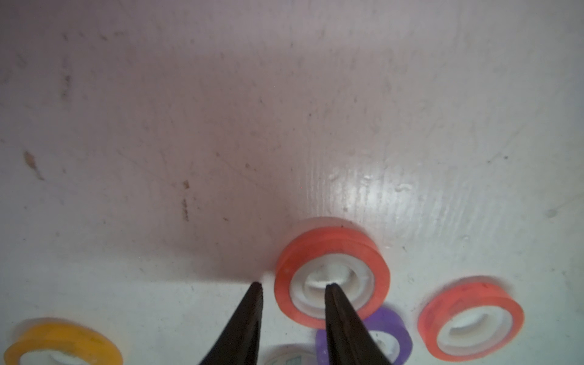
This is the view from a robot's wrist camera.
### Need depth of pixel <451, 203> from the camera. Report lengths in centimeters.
The camera is 8.9 cm from pixel <451, 203>.

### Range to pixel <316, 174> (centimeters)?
It's about 8.2 cm away.

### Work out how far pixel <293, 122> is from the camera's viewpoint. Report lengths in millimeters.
The depth is 74 mm.

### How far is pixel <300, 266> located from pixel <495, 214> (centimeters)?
approx 9.0 cm

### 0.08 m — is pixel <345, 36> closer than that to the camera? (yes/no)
yes

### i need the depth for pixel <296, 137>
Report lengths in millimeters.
It's about 76 mm away.

